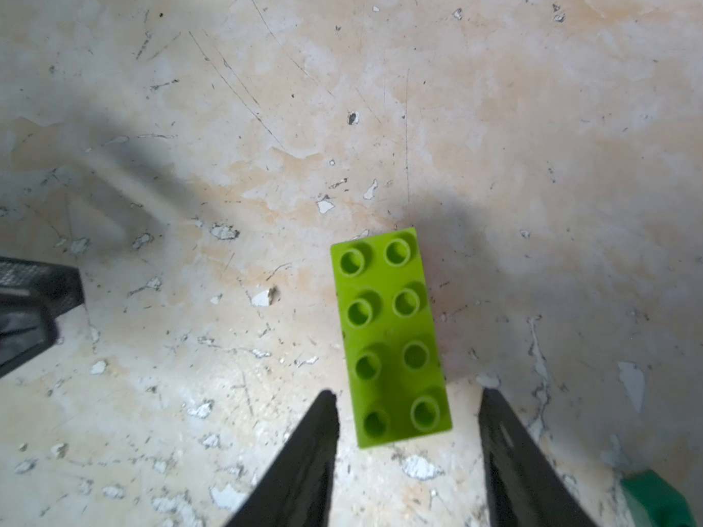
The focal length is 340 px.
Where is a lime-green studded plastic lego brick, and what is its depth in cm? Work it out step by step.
Position in the image: (389, 334)
Opposite edges: (344, 346), (435, 330)
Size in pixels = sqrt((435 - 344)^2 + (346 - 330)^2) = 92 px
Real size: about 3.0 cm
Distance from the camera = focal length * real size / size in pixels = 340 * 3.0 / 92 = 11.1 cm
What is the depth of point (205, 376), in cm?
16.3
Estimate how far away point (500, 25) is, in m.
0.185
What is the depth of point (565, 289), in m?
0.160
